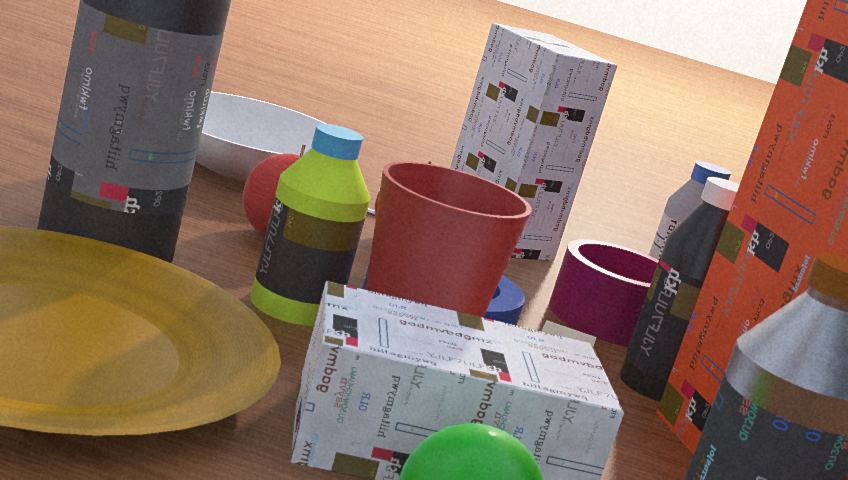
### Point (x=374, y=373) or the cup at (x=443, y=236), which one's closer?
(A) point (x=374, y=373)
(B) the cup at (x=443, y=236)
A

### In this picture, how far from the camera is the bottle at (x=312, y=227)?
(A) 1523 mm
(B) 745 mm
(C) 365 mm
B

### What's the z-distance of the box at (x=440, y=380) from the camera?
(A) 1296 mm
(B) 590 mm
B

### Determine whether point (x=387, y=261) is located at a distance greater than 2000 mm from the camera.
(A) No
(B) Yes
A

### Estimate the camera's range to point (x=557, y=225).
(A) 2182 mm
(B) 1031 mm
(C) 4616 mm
B

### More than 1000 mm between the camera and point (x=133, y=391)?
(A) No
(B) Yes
A

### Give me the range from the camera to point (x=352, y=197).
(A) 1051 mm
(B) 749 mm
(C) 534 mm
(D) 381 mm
B

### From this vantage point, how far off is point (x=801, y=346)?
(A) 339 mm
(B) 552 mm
B

